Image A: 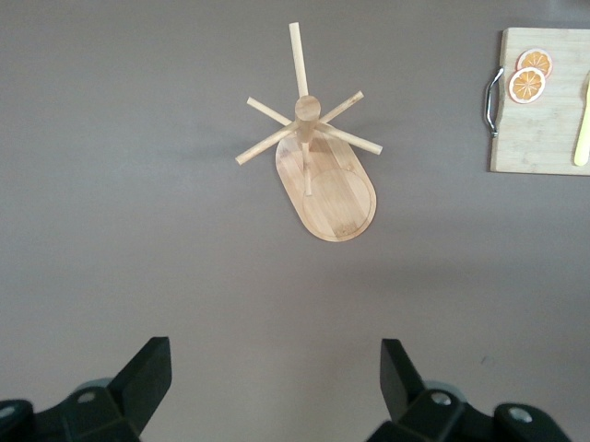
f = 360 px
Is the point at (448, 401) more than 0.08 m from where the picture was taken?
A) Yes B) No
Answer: A) Yes
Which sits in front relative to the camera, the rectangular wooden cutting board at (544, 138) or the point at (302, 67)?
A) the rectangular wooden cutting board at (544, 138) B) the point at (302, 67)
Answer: B) the point at (302, 67)
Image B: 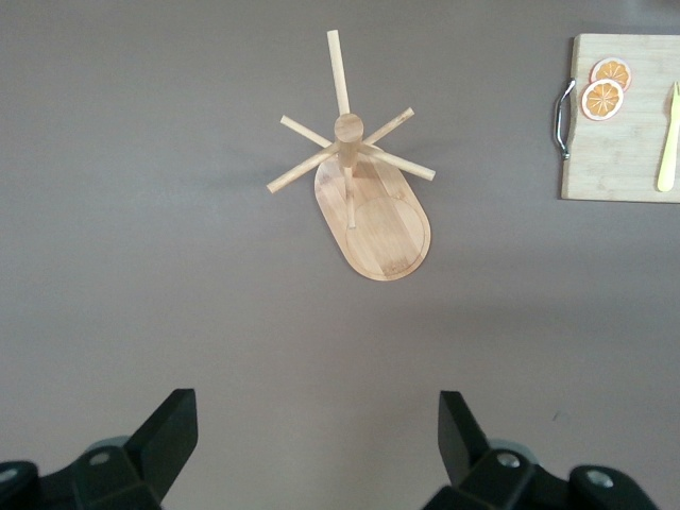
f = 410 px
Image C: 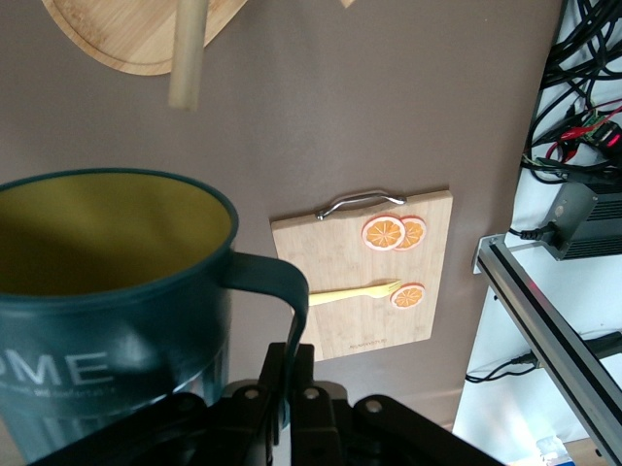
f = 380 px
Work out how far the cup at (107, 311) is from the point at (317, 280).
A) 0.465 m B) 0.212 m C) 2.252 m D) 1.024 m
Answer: A) 0.465 m
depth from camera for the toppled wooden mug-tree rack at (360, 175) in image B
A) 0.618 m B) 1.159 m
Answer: A) 0.618 m
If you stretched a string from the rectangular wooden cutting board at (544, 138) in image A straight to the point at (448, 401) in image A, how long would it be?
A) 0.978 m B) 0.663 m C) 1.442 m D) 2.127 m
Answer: B) 0.663 m
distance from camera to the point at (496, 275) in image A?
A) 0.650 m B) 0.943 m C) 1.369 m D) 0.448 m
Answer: A) 0.650 m
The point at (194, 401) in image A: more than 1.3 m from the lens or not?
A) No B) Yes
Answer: A) No
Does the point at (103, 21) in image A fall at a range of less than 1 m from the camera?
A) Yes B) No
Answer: A) Yes
